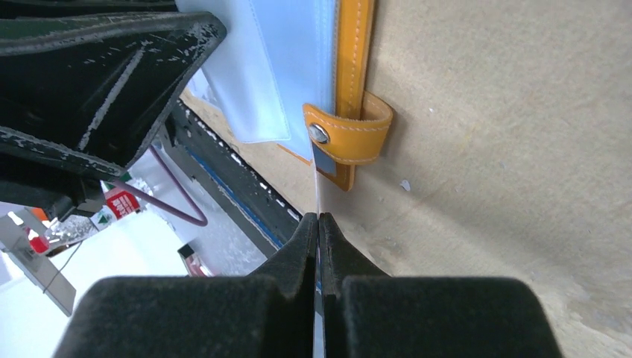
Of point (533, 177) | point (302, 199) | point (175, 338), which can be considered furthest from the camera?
point (302, 199)

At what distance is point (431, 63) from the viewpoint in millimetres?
106

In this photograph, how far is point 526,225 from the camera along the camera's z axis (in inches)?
4.42

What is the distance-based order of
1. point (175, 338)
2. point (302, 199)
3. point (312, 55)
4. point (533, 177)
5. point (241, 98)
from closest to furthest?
point (175, 338) < point (533, 177) < point (312, 55) < point (241, 98) < point (302, 199)

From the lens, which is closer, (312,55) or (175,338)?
(175,338)

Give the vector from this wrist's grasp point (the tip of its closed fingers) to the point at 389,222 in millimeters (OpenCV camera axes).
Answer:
(37, 5, 20)

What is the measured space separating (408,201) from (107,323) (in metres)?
0.134

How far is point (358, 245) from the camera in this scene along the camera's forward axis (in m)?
0.206

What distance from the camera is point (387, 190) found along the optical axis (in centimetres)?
15.7

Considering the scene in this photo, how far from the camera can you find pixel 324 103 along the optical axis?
0.138 meters

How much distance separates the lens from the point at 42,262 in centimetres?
102.9

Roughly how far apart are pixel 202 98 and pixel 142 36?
0.125m

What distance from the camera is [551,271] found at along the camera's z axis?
114mm

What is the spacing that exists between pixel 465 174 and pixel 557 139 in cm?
3.3

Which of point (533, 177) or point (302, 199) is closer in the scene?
point (533, 177)

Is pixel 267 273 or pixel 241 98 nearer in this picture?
pixel 267 273

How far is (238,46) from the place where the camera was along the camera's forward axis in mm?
151

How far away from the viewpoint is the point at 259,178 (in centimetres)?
26.0

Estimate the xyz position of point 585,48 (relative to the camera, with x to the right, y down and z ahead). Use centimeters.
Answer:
(6.3, -3.2, 7.6)

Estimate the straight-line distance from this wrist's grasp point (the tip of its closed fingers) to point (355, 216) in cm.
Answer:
4.6

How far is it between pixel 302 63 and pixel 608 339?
0.502ft

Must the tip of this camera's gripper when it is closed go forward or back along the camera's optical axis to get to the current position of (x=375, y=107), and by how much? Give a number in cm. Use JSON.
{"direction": "back", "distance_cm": 2.0}

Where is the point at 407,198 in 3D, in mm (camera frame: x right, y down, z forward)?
(39, 6, 149)

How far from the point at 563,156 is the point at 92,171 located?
0.173 metres

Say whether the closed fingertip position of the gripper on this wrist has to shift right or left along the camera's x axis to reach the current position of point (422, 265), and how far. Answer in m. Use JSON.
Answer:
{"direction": "right", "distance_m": 0.054}

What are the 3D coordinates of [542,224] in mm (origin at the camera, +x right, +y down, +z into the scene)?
(74, 13, 107)

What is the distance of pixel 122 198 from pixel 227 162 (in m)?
0.518
